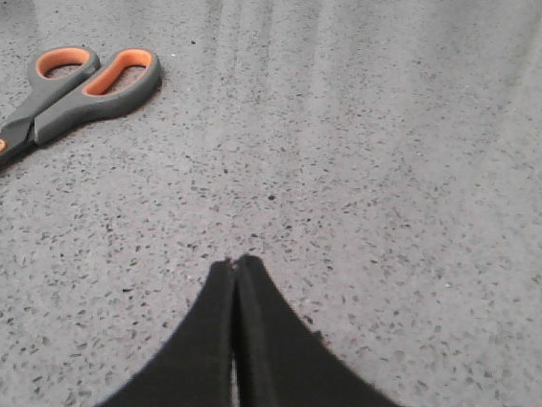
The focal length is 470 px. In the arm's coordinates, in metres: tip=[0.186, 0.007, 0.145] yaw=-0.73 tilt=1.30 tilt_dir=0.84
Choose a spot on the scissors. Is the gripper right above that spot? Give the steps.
Scissors: at (74, 99)
Where the gripper would land: (244, 379)
Gap right in the picture ≈ -0.084 m
Gap up in the picture ≈ 0.146 m
Picture right, in the arm's axes = (cos(yaw), sin(yaw)) = (cos(-0.73), sin(-0.73)) = (0.745, -0.667)
Picture up, in the arm's axes = (-sin(yaw), cos(yaw)) = (0.667, 0.745)
Move = gap right * picture right + gap up * picture up = -0.084 * (0.745, -0.667) + 0.146 * (0.667, 0.745) = (0.035, 0.165) m
New position = tip + move = (0.186, 0.007) + (0.035, 0.165) = (0.221, 0.172) m
Distance to move = sqrt(0.035^2 + 0.165^2) = 0.169 m
Lined up (within 0.02 m)? 0.169 >= 0.02, so no
